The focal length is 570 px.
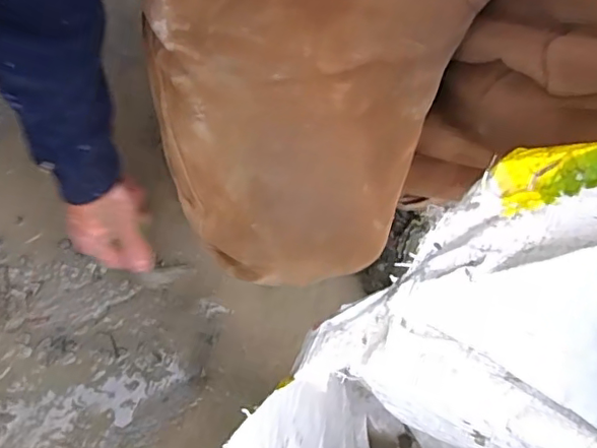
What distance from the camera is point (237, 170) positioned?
0.407m

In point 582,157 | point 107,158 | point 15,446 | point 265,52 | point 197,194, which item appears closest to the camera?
point 582,157

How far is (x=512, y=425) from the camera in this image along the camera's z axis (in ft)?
0.769

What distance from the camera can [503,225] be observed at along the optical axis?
10.04 inches

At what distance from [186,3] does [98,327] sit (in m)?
0.381

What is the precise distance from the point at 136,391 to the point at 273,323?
168mm

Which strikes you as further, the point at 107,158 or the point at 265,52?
the point at 107,158

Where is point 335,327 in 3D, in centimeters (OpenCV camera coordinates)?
(1.7, 5.2, 29.0)

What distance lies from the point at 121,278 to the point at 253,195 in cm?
30.4

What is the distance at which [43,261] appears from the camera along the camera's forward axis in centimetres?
63.2

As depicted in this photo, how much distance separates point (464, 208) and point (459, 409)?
85 mm

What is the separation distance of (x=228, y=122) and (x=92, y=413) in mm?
372

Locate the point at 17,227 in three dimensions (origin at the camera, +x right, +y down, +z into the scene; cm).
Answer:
(-33.6, 0.3, 64.7)

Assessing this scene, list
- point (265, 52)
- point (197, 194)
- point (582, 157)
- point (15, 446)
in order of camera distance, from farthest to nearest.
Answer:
point (15, 446) > point (197, 194) > point (265, 52) > point (582, 157)

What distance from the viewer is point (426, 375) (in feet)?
0.845

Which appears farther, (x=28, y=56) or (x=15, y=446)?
(x=15, y=446)

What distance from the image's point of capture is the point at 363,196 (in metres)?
0.415

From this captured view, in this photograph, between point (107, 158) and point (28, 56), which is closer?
point (28, 56)

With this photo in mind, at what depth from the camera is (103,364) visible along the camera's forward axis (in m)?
0.601

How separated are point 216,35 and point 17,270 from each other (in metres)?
0.393

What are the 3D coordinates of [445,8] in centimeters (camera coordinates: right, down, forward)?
(8.9, -13.4, 37.1)

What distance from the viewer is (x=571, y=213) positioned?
24.6 cm

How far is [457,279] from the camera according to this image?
9.88 inches
